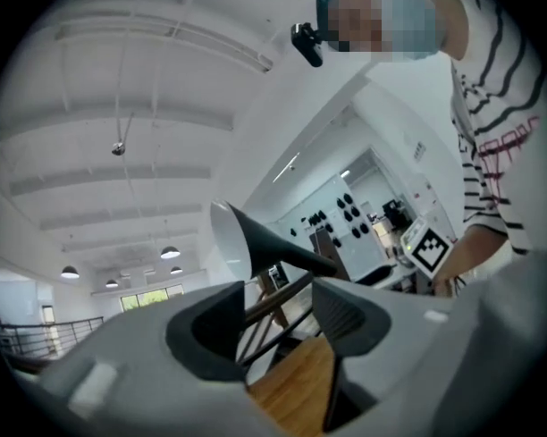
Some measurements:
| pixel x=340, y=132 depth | 8.9 feet. |
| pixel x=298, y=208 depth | 13.4 feet. |
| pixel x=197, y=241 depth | 20.3 feet. |
